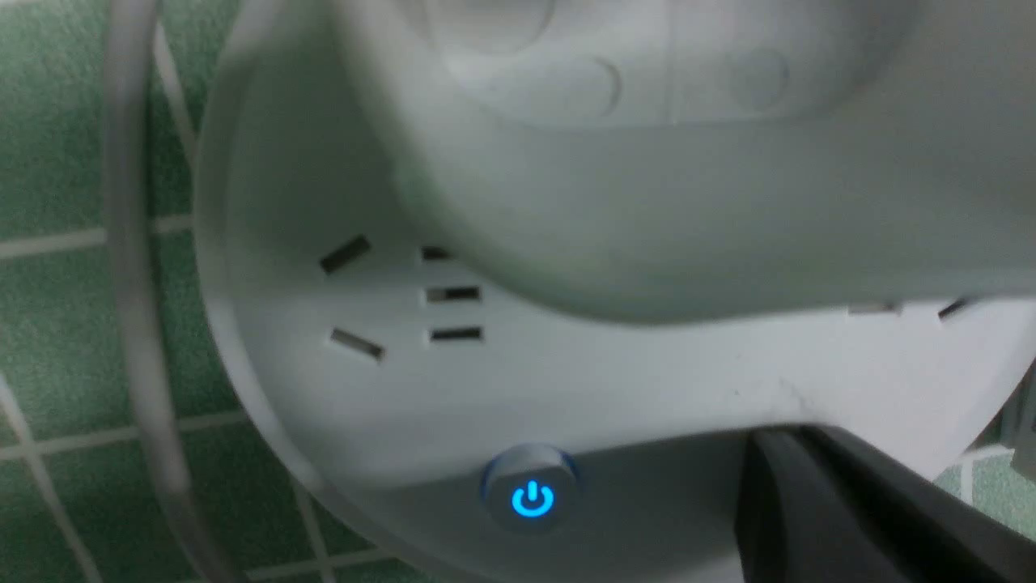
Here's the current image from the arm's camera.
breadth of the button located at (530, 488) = 15 millimeters.
